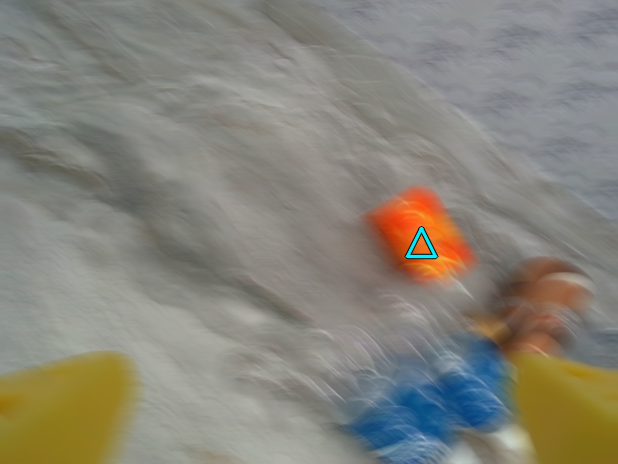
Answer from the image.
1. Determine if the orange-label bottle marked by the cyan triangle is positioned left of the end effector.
no
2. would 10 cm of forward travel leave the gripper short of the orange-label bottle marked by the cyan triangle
yes
